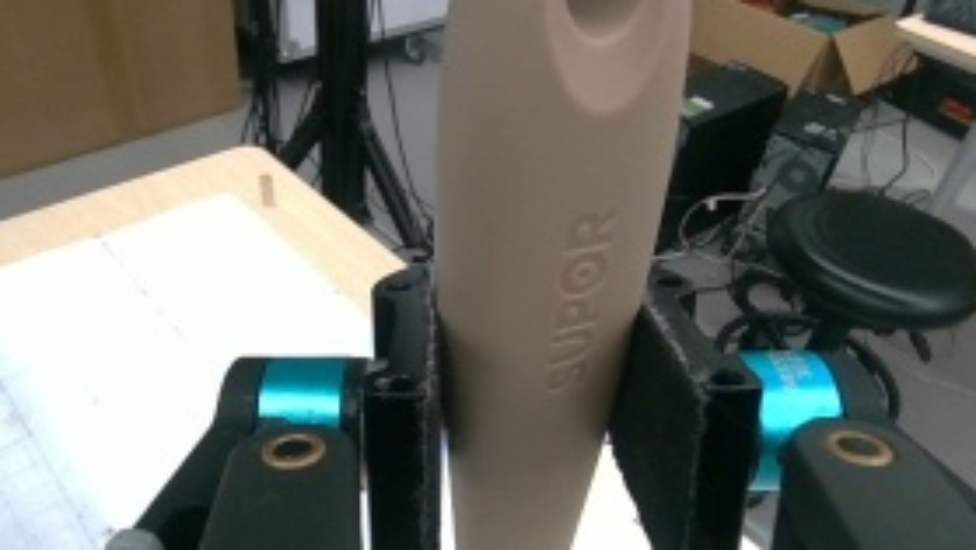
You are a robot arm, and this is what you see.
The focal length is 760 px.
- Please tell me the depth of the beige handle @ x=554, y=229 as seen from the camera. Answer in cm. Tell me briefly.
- The range from the camera to the beige handle @ x=554, y=229 is 7.9 cm.
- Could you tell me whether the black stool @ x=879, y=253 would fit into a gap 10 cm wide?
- no
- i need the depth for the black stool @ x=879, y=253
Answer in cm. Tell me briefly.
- Measured from the camera, the black stool @ x=879, y=253 is 111.5 cm away.
